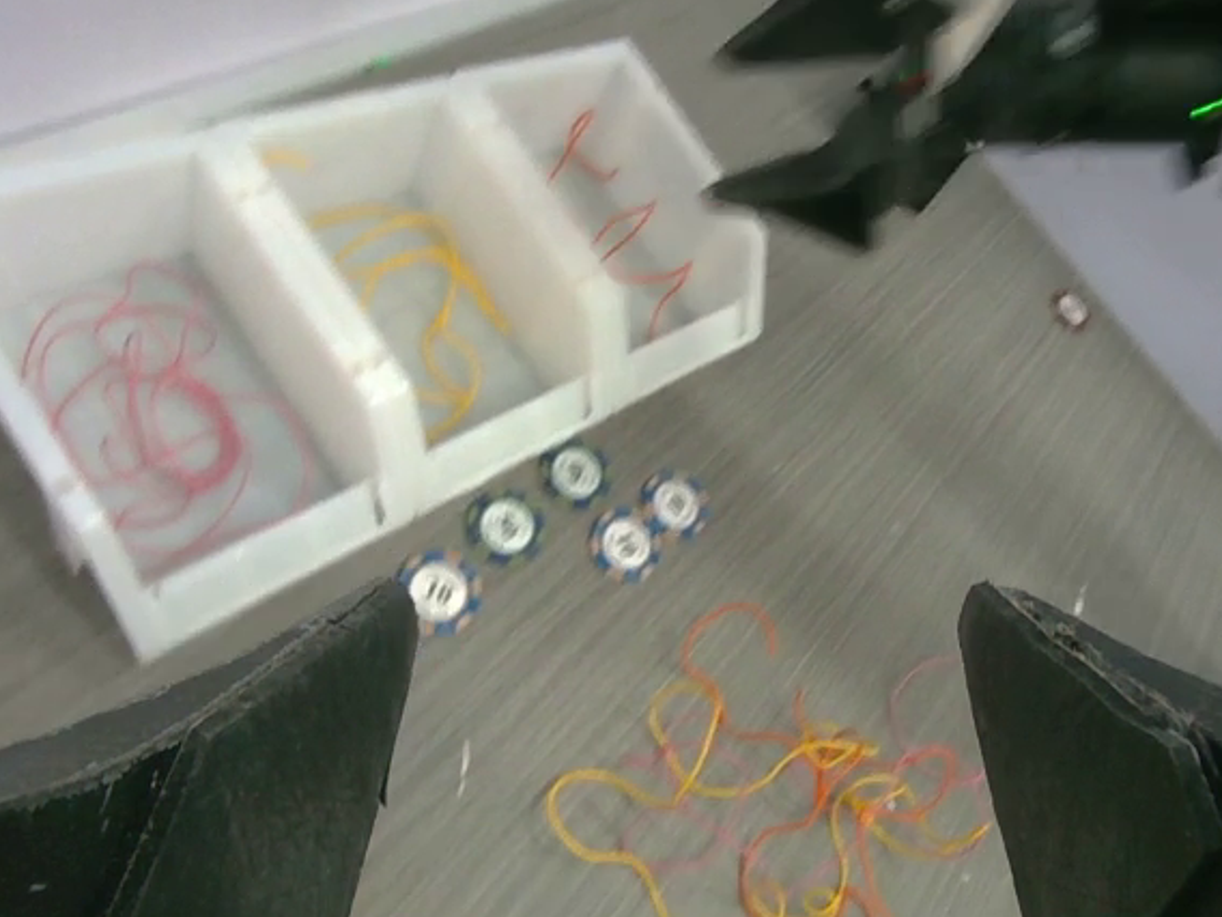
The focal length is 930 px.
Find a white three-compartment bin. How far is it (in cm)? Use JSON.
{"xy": [291, 315], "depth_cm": 38.9}
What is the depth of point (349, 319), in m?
0.39
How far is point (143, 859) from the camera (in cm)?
7.5
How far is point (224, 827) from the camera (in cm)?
8.8
